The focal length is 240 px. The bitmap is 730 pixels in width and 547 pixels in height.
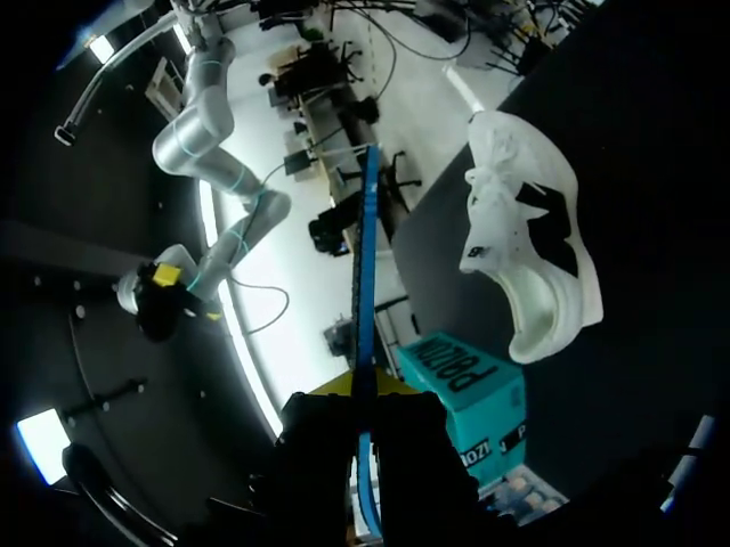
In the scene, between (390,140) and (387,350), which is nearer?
(390,140)

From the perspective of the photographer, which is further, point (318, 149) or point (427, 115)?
point (318, 149)

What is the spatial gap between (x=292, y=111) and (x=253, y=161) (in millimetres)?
1160

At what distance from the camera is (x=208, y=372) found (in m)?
2.660

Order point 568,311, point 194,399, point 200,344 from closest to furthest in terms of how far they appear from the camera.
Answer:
point 568,311 → point 194,399 → point 200,344

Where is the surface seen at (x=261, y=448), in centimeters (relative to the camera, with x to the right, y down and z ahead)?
(-162.8, 263.9, 282.5)

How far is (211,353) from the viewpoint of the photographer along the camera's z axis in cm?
280.1

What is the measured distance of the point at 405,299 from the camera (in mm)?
3290

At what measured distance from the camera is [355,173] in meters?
2.040

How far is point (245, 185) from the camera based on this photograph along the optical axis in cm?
58.8

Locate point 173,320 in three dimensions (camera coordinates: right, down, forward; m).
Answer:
(-0.320, 0.069, 0.304)

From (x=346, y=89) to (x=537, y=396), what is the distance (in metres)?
4.135

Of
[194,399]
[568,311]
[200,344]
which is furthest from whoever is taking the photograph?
[200,344]

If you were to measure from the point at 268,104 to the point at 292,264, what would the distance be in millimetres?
3069

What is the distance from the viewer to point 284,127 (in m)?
3.271

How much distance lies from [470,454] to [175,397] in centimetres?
309.0

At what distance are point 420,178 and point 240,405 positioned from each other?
12.342 ft

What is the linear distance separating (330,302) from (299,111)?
3.246 m

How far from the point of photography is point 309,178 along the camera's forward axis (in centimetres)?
325.8

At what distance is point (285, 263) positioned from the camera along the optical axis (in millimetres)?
3207

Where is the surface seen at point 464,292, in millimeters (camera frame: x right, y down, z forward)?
(223, 29, 512)

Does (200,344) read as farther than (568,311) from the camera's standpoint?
Yes

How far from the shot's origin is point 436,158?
168.5 centimetres
